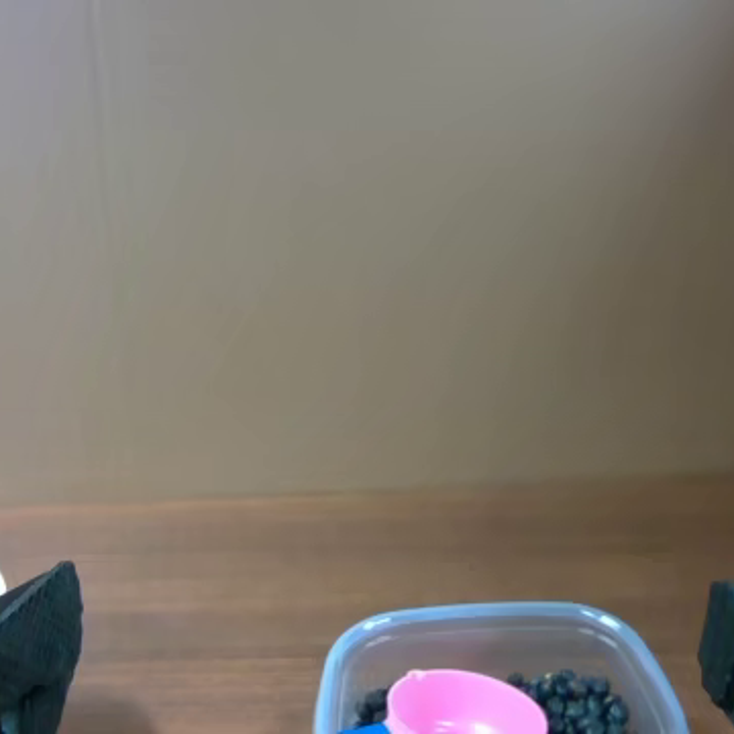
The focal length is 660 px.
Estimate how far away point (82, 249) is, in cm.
58.4
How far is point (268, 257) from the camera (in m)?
0.591
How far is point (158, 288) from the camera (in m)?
0.596
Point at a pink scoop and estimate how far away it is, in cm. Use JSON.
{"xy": [443, 702], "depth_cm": 32.1}
